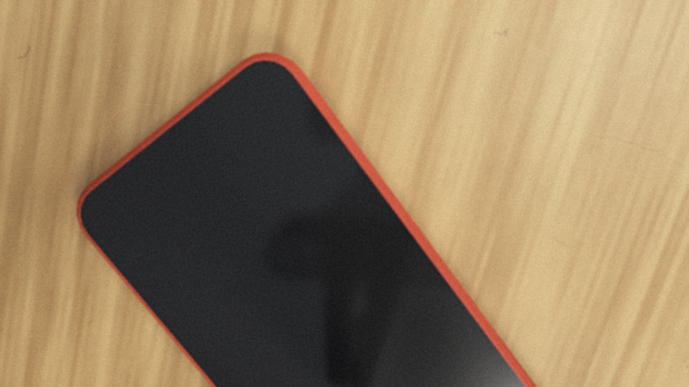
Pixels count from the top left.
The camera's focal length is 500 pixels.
In camera coordinates, the phone near (284, 248) has a depth of 12.8 cm.
The scene depth at point (545, 73) is 12.5 cm.
Point (545, 73) lies at a distance from the phone near (284, 248) of about 8.0 cm.
Relative to the camera, point (156, 133) sits at a depth of 12.5 cm.
From the viewpoint of this photo, point (214, 65) is 12.9 cm away.
